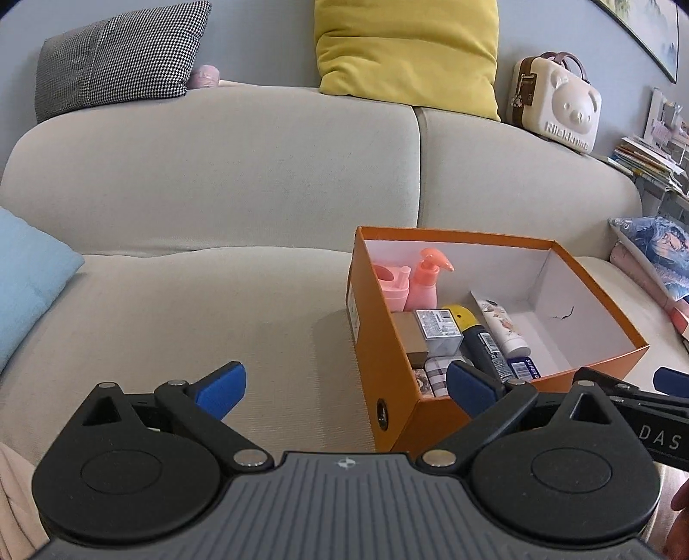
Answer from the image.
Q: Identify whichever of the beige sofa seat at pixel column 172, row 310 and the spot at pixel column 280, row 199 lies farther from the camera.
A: the spot at pixel column 280, row 199
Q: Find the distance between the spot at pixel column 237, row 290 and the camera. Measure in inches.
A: 15.8 in
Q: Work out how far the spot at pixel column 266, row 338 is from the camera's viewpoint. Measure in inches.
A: 13.4 in
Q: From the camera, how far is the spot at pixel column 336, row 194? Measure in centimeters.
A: 54.9 cm
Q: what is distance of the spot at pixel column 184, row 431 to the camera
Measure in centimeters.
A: 6.8 cm
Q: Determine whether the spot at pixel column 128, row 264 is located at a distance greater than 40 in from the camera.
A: nope
